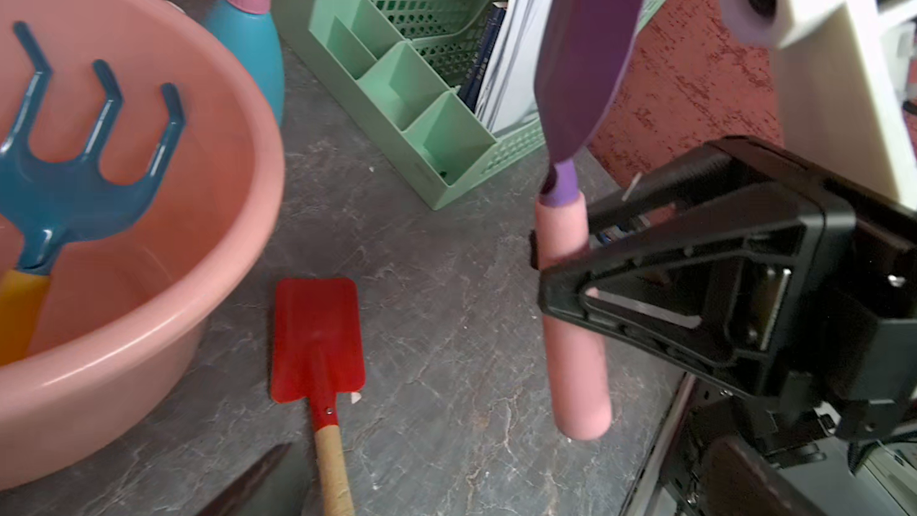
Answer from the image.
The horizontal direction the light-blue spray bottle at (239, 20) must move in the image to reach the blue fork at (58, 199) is left.
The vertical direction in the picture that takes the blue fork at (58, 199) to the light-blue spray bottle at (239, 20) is up.
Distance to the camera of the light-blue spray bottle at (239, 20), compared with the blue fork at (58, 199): farther.
